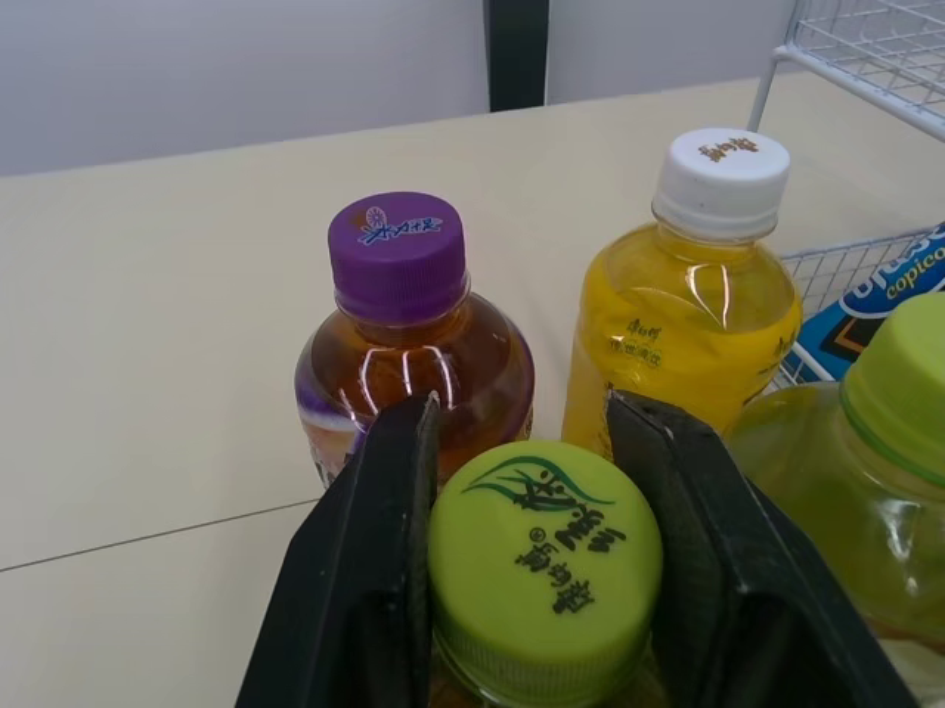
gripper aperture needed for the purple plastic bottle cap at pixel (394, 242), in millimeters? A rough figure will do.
28
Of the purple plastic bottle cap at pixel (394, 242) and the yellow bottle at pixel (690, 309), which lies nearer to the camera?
purple plastic bottle cap
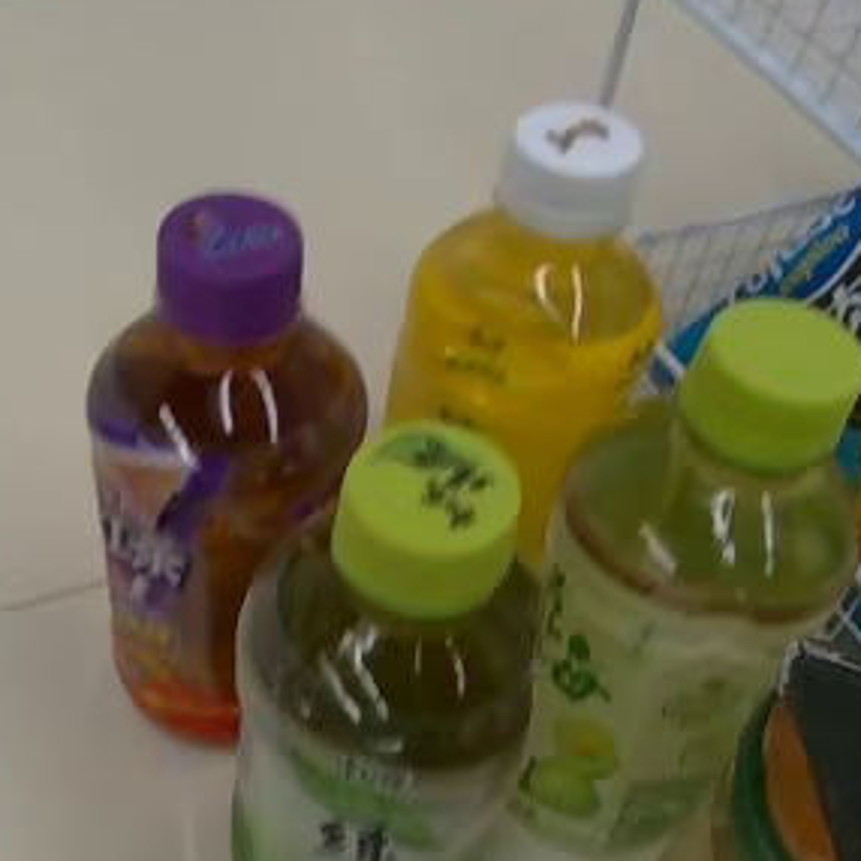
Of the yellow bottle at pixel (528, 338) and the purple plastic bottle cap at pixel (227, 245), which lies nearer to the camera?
purple plastic bottle cap
